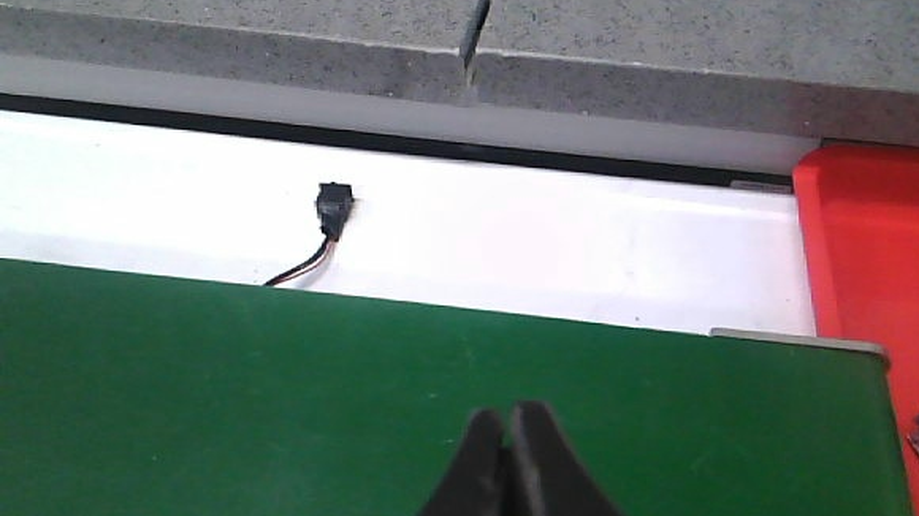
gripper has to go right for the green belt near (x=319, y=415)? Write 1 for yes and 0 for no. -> 0
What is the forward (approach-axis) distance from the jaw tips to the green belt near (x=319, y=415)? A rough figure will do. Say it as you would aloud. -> Seven inches
